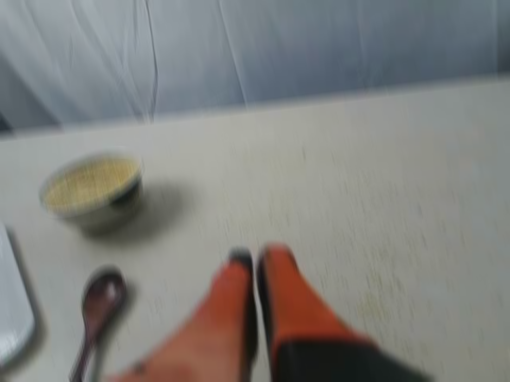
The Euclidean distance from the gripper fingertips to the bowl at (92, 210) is 354 mm.
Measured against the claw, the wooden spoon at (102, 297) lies left.
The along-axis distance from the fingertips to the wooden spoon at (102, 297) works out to 205 mm.
